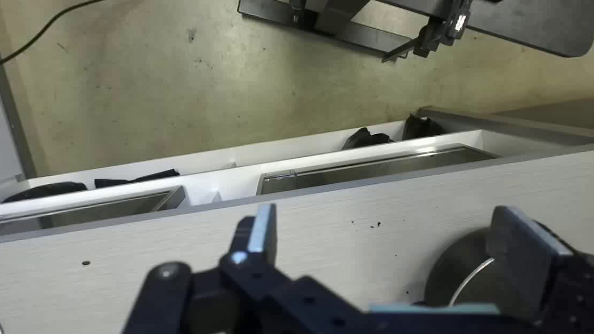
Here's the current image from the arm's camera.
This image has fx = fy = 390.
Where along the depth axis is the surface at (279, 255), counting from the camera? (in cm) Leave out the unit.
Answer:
61.5
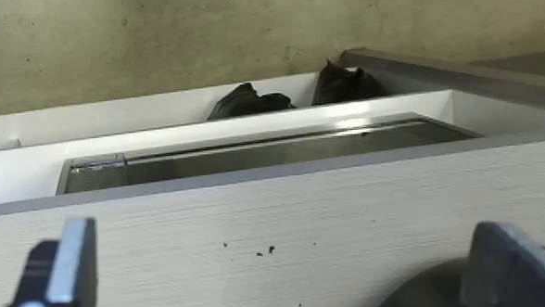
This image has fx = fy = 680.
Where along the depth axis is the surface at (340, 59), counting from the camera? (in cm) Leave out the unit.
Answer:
158.3
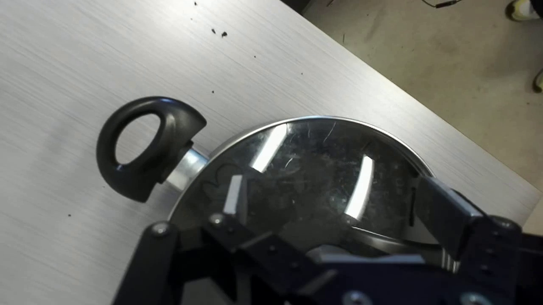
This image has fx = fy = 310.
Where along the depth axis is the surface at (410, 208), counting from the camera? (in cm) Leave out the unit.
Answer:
27.9
